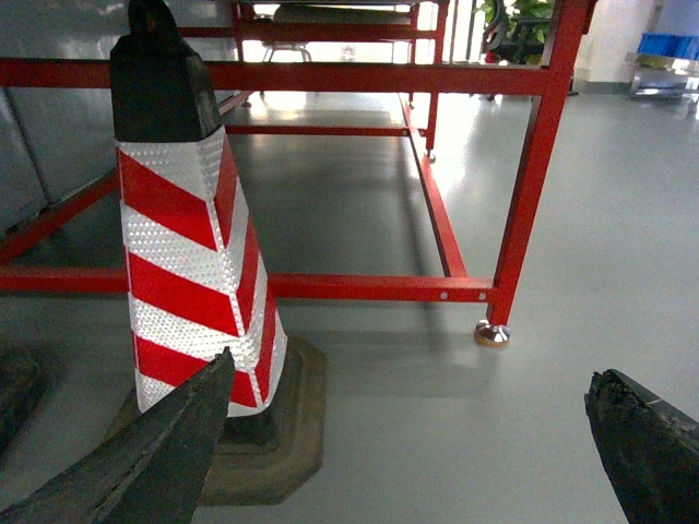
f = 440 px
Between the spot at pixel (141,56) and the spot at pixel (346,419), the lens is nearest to the spot at pixel (141,56).
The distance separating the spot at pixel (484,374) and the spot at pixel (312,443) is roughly 378 millimetres.
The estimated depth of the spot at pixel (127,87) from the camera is 475 millimetres.
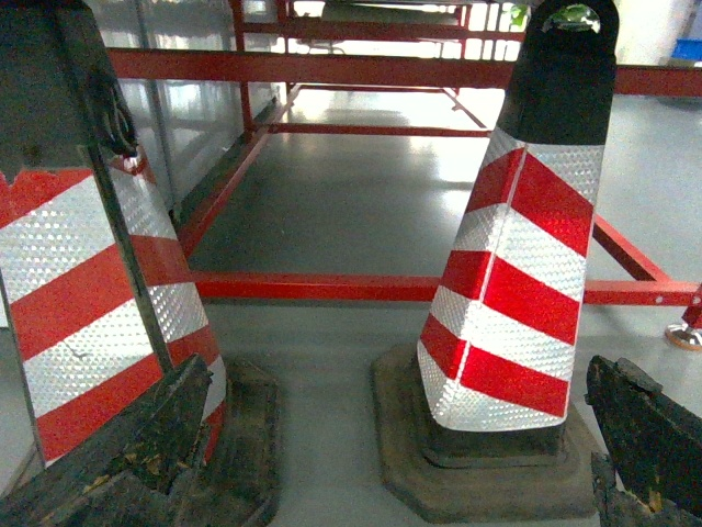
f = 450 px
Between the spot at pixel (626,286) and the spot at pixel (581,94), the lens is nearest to the spot at pixel (581,94).
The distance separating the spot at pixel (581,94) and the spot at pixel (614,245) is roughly 759 millimetres.
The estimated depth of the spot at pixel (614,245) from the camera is 1094 millimetres.
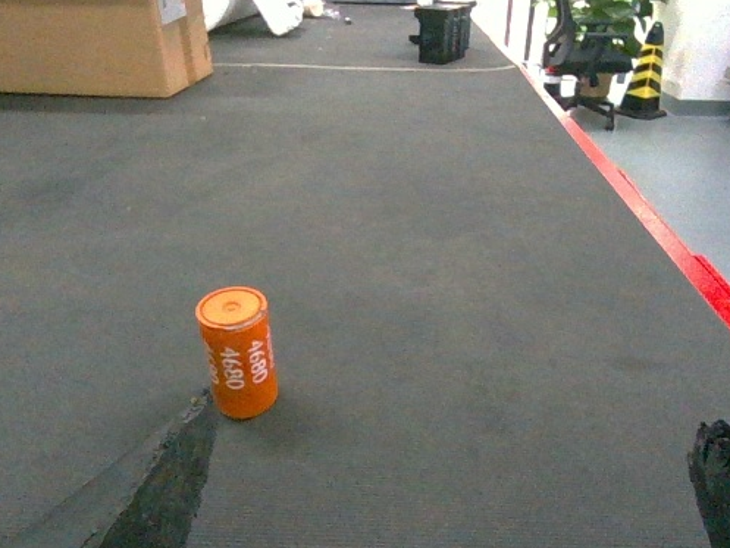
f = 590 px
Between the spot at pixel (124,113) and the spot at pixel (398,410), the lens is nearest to the spot at pixel (398,410).
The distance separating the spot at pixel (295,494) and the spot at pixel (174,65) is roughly 1072 millimetres.
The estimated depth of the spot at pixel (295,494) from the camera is 355 millimetres.
